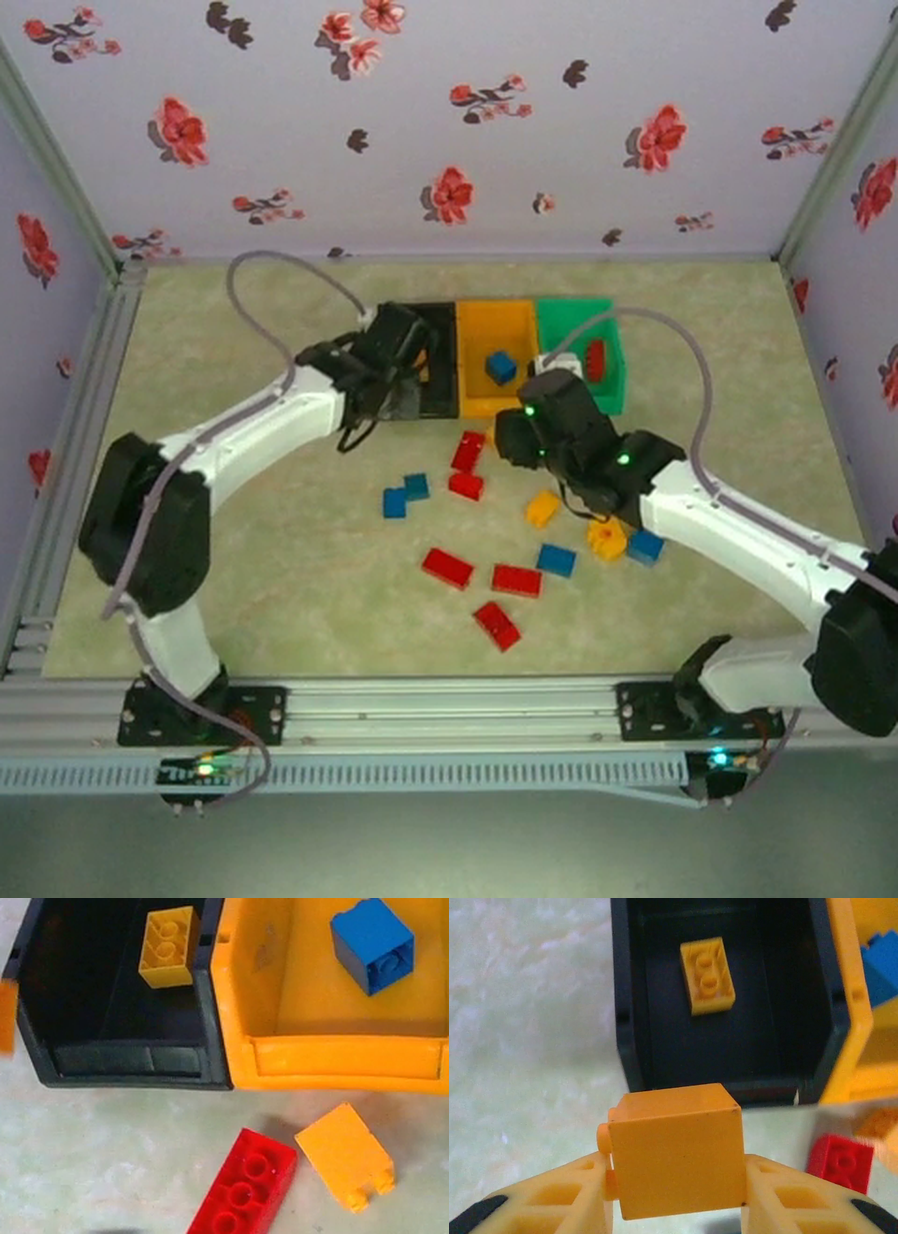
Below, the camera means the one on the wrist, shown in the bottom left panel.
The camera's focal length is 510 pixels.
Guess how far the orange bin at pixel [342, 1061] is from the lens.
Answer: roughly 24.2 centimeters
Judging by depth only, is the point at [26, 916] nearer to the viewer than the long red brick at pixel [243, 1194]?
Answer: no
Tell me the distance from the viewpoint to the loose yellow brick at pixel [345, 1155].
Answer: roughly 23.1 centimeters
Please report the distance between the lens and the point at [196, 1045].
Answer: roughly 26.6 centimeters
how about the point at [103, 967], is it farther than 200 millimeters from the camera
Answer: yes
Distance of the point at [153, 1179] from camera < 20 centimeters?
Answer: no
